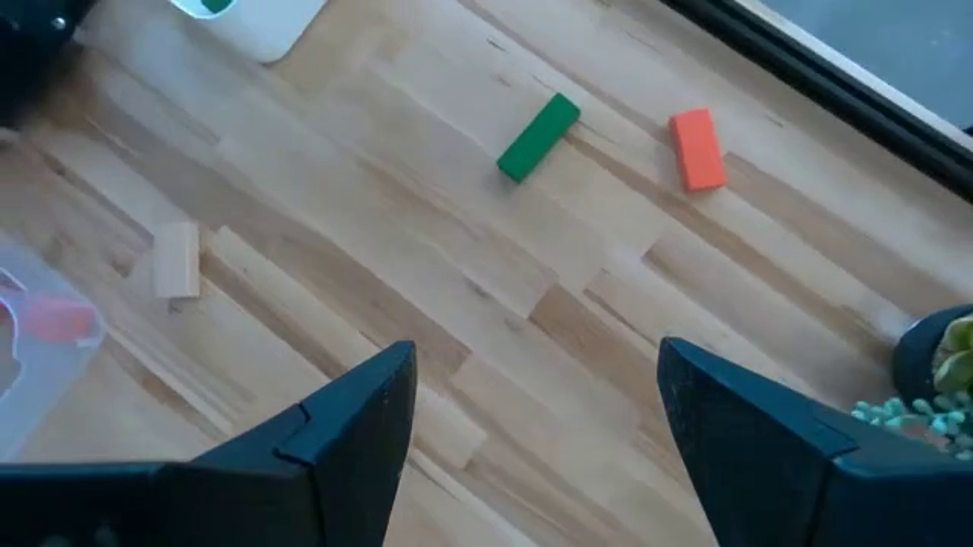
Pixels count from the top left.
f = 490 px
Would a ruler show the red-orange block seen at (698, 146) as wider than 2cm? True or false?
True
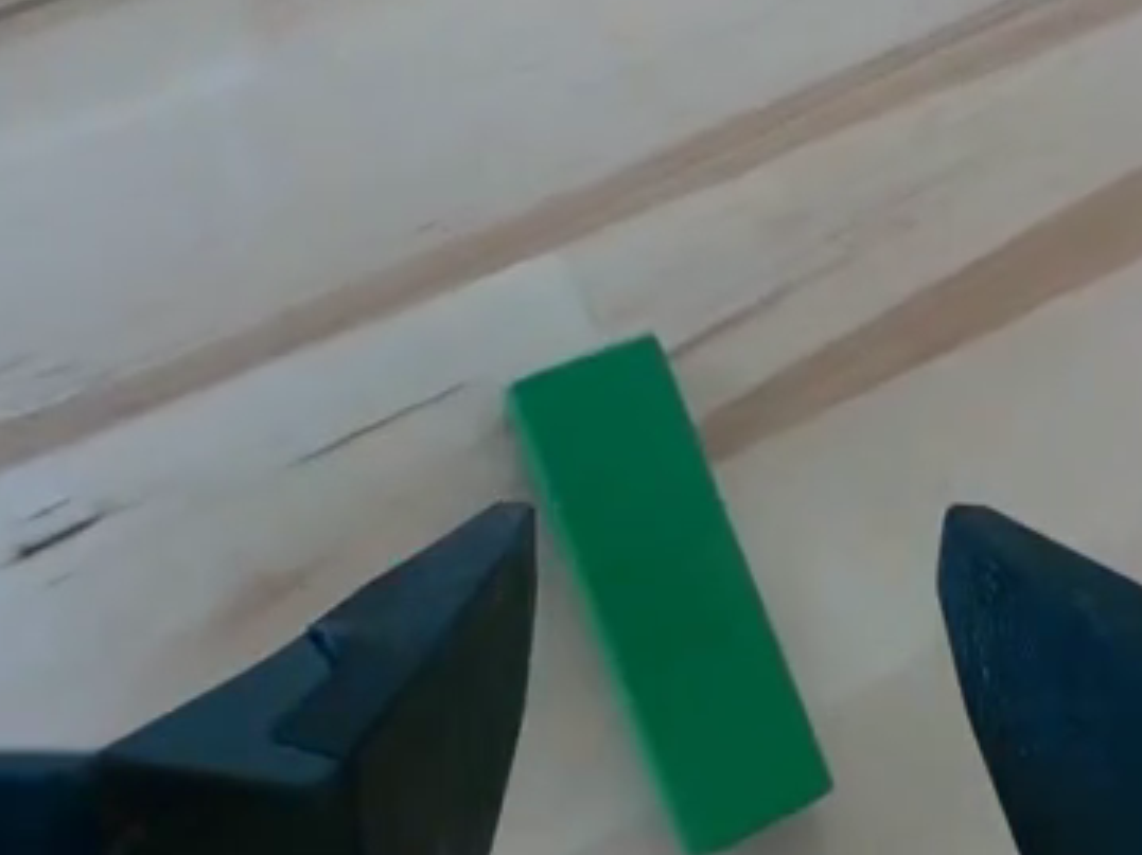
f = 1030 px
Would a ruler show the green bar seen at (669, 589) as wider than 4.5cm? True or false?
False
